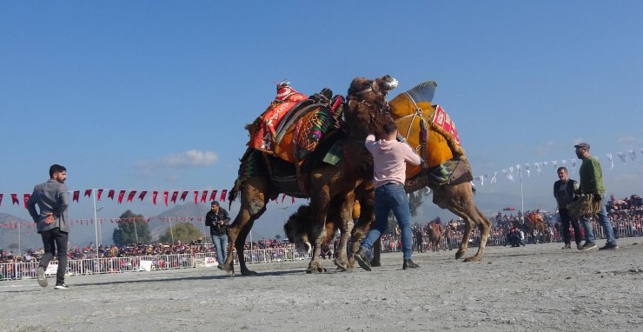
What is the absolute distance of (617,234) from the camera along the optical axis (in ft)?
105

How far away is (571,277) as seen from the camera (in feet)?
21.0

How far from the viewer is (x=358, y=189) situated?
1074 cm

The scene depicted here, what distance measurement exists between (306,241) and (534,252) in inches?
221

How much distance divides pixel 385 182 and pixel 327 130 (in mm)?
1691

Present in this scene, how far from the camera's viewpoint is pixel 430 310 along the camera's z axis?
15.6 ft

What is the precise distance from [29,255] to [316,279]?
29.3m

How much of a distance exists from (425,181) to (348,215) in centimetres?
158

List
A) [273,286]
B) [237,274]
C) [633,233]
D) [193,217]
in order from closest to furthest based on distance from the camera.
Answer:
[273,286], [237,274], [633,233], [193,217]

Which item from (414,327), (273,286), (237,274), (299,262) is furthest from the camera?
(299,262)

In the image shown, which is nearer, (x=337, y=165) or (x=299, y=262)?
(x=337, y=165)

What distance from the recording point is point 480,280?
6.66 meters

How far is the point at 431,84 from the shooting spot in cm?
1117

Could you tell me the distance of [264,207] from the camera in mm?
10945

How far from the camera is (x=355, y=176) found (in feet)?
32.6

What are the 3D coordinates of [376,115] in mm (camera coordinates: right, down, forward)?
(774, -713, 9508)

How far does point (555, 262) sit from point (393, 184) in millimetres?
2463

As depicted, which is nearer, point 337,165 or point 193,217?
point 337,165

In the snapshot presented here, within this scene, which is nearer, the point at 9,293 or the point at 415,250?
the point at 9,293

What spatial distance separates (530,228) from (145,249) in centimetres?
1997

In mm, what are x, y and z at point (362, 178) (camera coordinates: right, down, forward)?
(620, 189, 10180)

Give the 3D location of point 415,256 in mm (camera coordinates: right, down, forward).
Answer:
(2440, 2350, 17547)

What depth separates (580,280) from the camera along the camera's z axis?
6.13 meters
